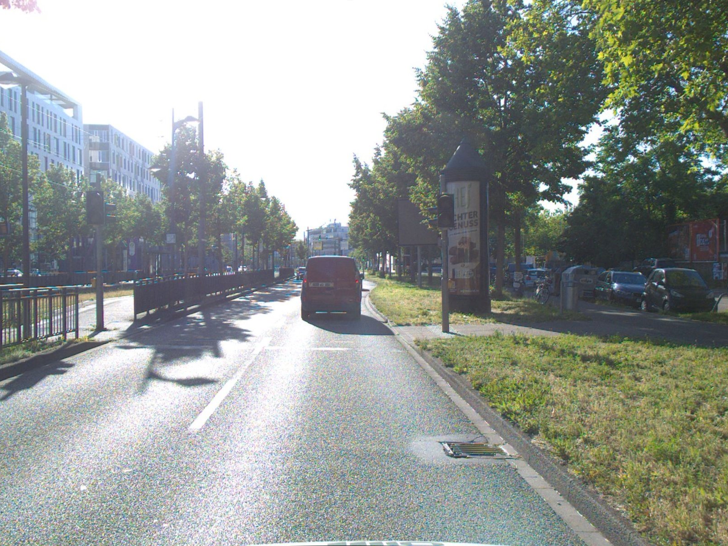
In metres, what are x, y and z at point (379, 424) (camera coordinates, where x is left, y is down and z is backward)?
(-0.16, 1.49, -7.57)

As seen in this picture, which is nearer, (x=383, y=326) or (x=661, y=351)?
(x=661, y=351)

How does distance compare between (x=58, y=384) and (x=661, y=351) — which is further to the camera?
(x=661, y=351)

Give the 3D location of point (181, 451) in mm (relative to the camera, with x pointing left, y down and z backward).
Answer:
(1583, 1480, -6355)

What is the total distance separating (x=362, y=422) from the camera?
761 cm

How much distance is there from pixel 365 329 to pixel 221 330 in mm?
3649

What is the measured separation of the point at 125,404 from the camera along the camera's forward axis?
334 inches

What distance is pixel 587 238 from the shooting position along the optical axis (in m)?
59.6

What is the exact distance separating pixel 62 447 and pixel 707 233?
50.4m

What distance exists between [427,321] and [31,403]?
13125mm

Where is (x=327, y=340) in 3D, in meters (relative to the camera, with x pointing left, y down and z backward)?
(0.79, 1.39, -15.91)

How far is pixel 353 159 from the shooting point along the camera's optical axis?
194 ft

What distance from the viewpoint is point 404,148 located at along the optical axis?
2849 cm

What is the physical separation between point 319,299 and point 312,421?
41.7 feet

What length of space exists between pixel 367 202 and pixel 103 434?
168ft

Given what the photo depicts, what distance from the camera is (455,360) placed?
11.3 metres

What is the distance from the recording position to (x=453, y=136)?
26.1 metres

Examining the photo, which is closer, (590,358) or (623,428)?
(623,428)

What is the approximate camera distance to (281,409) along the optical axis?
8284 millimetres

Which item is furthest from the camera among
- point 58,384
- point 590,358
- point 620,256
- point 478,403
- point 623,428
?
point 620,256

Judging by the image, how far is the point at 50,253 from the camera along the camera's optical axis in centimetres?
7678

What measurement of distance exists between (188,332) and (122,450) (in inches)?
448

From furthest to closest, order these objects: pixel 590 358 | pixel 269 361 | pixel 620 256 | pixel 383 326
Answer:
pixel 620 256 > pixel 383 326 > pixel 269 361 > pixel 590 358
